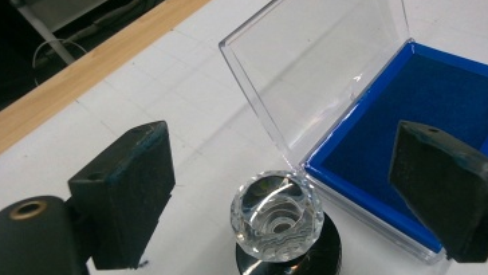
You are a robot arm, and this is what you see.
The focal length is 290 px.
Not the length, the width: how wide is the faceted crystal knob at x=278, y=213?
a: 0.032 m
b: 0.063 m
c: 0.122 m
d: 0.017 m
a
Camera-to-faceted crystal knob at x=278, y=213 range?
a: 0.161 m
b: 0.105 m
b
